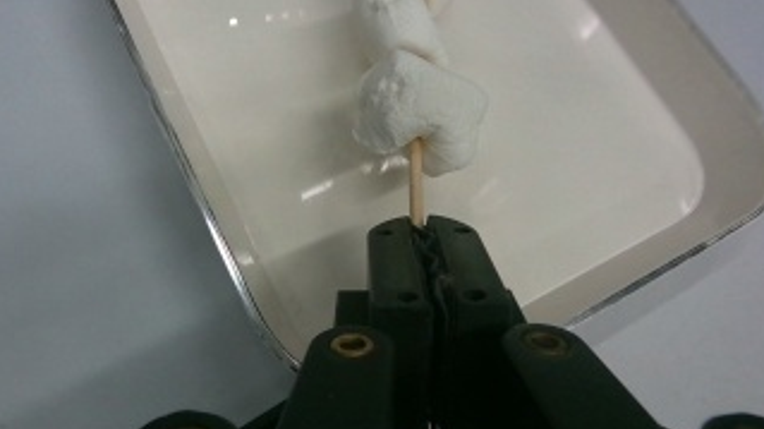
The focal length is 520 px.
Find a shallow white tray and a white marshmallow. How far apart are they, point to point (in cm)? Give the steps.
Shallow white tray: pixel (621, 173), depth ≈ 15.0 cm
White marshmallow: pixel (422, 104), depth ≈ 9.3 cm
Gap in the image plane ≈ 6.4 cm
Depth gap = 15.0 - 9.3 = 5.7 cm
Straight-line distance = √(gap in the image plane² + depth gap²) = √(6.4² + 5.7²) = 8.6 cm
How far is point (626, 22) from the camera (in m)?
0.16
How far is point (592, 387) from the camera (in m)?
0.06
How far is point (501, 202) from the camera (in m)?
0.14
